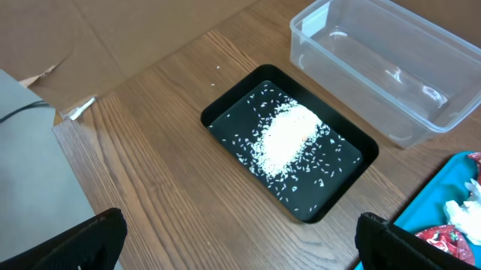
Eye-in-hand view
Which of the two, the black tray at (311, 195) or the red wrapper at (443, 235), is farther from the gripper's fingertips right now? red wrapper
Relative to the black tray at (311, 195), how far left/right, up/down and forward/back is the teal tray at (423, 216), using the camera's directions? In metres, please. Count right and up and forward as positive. (+0.169, -0.027, -0.027)
